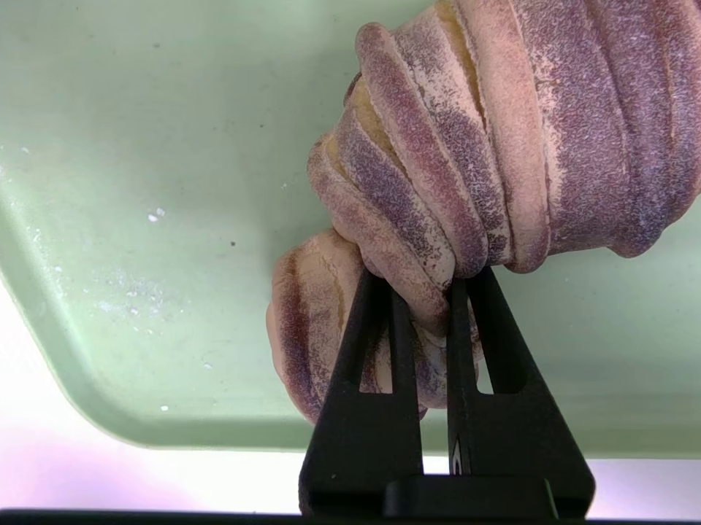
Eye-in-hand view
Judging from the image, how far is the bread roll at pixel (528, 132) from the point at (464, 92)? Use a full sentence.
Answer:
Going straight from the bread roll at pixel (528, 132) to the point at (464, 92) covers 14 millimetres.
Judging from the image, how far is the point at (31, 216) from the point at (392, 251)? Use a full sentence.
Answer:
Going straight from the point at (31, 216) to the point at (392, 251) covers 152 millimetres.
Judging from the image, how far is the point at (208, 353) from the point at (493, 487)? Use a full sentence.
Answer:
Going straight from the point at (208, 353) to the point at (493, 487) covers 152 millimetres.
Judging from the image, how far is the point at (61, 278) from the point at (27, 90)? Use a full sentence.
Answer:
Going straight from the point at (61, 278) to the point at (27, 90) covers 71 millimetres.
Need depth of the bread roll at pixel (528, 132) from the camera. Use a full sentence.
Answer:
The photo places the bread roll at pixel (528, 132) at a depth of 85 millimetres.
